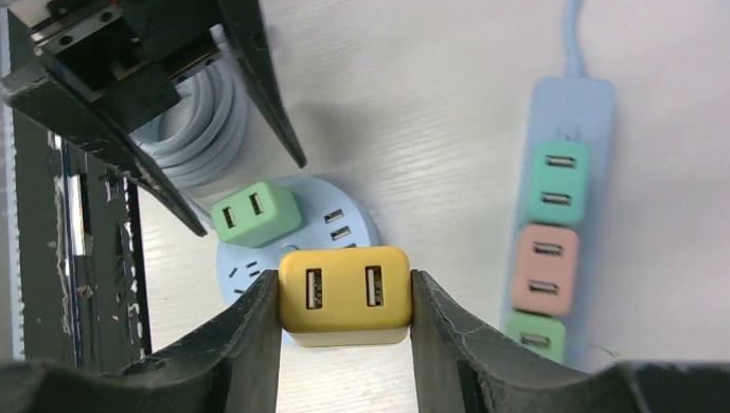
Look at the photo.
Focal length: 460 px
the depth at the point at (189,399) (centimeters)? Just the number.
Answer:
5.8
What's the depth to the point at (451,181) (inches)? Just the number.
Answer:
11.9
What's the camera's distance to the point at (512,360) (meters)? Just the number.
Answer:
0.076
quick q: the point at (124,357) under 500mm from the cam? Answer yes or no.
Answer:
yes
